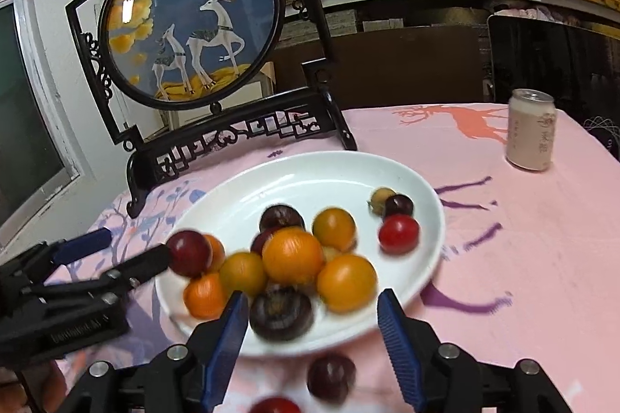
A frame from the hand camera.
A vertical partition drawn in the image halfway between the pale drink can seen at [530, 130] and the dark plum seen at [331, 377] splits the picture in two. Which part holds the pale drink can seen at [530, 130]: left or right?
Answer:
right
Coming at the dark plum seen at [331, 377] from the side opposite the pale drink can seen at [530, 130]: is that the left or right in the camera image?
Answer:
left
